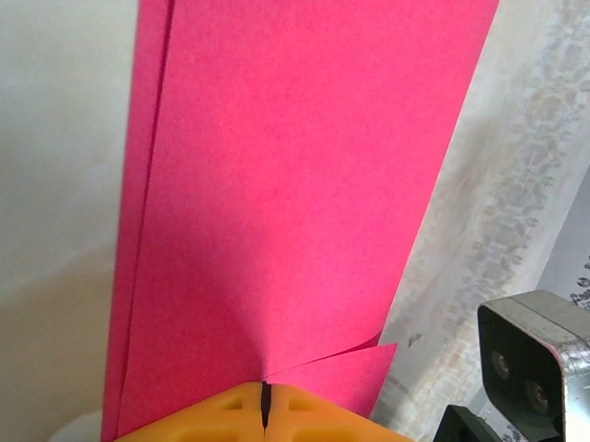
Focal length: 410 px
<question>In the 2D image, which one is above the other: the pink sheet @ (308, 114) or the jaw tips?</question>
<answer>The pink sheet @ (308, 114).</answer>
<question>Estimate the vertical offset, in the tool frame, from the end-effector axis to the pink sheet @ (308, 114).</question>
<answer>Up by 6.2 centimeters.</answer>
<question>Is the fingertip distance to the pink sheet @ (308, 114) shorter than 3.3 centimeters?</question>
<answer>Nope.</answer>
